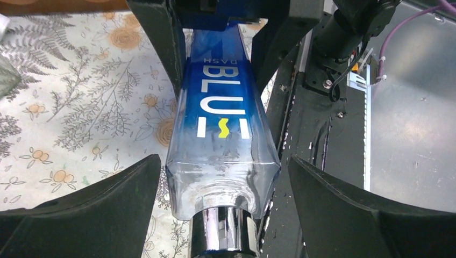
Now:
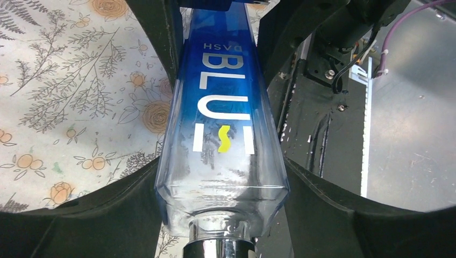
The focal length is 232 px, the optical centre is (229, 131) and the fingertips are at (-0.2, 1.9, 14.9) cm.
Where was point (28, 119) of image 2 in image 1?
[61, 140]
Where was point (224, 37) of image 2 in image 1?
[221, 54]
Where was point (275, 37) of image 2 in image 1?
[265, 52]
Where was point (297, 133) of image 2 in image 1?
[298, 140]
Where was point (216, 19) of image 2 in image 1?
[214, 39]
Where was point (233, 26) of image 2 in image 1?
[229, 44]
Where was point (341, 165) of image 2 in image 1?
[343, 169]
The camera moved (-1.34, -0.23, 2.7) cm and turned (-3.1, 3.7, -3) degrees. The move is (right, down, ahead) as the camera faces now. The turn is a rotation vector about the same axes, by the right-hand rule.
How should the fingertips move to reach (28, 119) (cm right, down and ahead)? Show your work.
Match in image 1: (61, 140)
Lens distortion: small
Without the rotation = (61, 140) rotated by (3.1, -3.7, 3) degrees = (37, 118)
Parallax in x = 37 - 28 = 9 px, too small to triangulate
Depth ≈ 22.3 cm
Right of the camera ≈ -19.6 cm
Down from the camera ≈ -1.2 cm
Offset = (right, down, depth) - fingertips = (-19.6, -1.2, 22.3) - (-0.2, 1.9, 14.9) = (-19.4, -3.1, 7.4) cm
Between the fingers? no
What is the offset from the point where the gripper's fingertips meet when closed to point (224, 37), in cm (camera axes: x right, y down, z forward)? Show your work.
Match in image 1: (221, 54)
Lens distortion: small
Without the rotation = (221, 54) rotated by (3.1, -3.7, 3) degrees = (210, 39)
Parallax in x = 210 - 224 = -14 px
Pixels from centre = 210 - 229 = -19 px
Depth = (focal length × move right - pixels from centre × move ahead) / parallax = (232 × (-1.34) - (-19) × 2.7) / (-14) = (-310.88 - (-51.3)) / (-14) = -259.58 / (-14) = 18.5 cm
Right of the camera = (x - centre x) × depth / focal length = (224 - 229) × 18.5 / 232 = -0.4 cm
Down from the camera = (y - centre y) × depth / focal length = (37 - 131) × 18.5 / 232 = -7.5 cm
Offset = (right, down, depth) - fingertips = (-0.4, -7.5, 18.5) - (-0.2, 1.9, 14.9) = (-0.2, -9.4, 3.6) cm
Between the fingers? no
